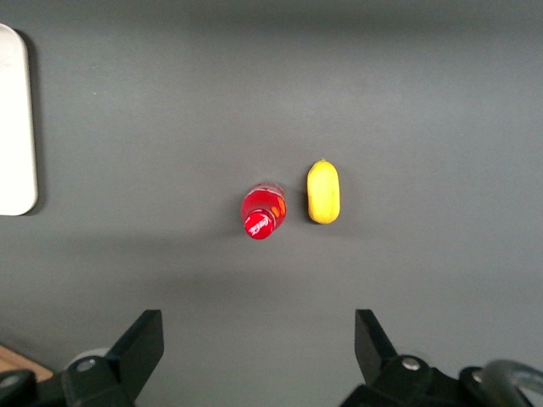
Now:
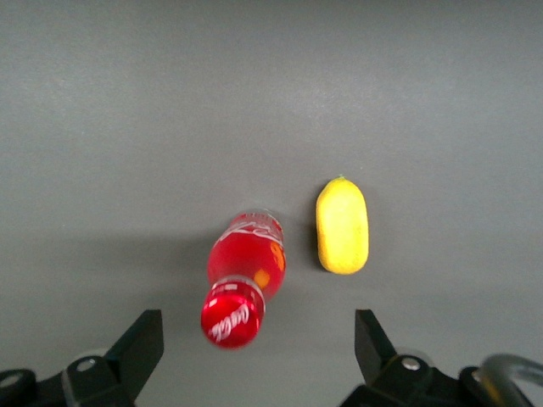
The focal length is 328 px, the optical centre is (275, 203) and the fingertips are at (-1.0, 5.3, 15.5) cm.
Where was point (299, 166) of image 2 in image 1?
[296, 152]
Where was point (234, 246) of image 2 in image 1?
[257, 197]
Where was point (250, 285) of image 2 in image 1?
[268, 211]
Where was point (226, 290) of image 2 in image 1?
[255, 211]
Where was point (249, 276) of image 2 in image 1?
[267, 208]
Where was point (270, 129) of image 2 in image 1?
[276, 127]
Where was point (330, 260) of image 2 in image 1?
[315, 213]
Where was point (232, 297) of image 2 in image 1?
[259, 214]
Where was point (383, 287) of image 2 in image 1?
[352, 236]
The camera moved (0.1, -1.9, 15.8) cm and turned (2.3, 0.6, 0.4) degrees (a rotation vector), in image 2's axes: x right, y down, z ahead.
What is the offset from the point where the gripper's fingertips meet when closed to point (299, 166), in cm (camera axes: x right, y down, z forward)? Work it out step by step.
In image 1: (296, 152)
Lens distortion: small
With the camera's turn undone = (296, 152) rotated by (-2.3, -0.6, -0.4) degrees = (292, 165)
Disparity in x = 292 - 299 = -7 px, too small to triangulate
Depth by eye: about 31.8 cm
Right of the camera = (x - centre x) * depth / focal length = (299 - 275) * 31.8 / 328 = 2.3 cm
Down from the camera = (y - centre y) * depth / focal length = (166 - 203) * 31.8 / 328 = -3.6 cm
Offset = (right, down, depth) - fingertips = (2.3, -3.6, 31.8) - (-1.0, 5.3, 15.5) = (3.3, -8.9, 16.3) cm
Between the fingers? no
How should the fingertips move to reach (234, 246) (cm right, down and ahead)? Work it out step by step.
In image 1: (257, 197)
Lens distortion: small
With the camera's turn undone = (257, 197) rotated by (-2.3, -0.6, -0.4) degrees = (254, 210)
Disparity in y = 210 - 246 = -36 px
Pixels from centre = 210 - 203 = 7 px
Depth = (focal length * move down - pixels from centre * move ahead) / disparity = (328 * (-1.9) - 7 * 15.8) / (-36) = (-623.2 - 110.6) / (-36) = -733.8 / (-36) = 20.4 cm
Right of the camera = (x - centre x) * depth / focal length = (234 - 275) * 20.4 / 328 = -2.5 cm
Down from the camera = (y - centre y) * depth / focal length = (246 - 203) * 20.4 / 328 = 2.7 cm
Offset = (right, down, depth) - fingertips = (-2.5, 2.7, 20.4) - (-1.0, 5.3, 15.5) = (-1.5, -2.6, 4.9) cm
Between the fingers? no
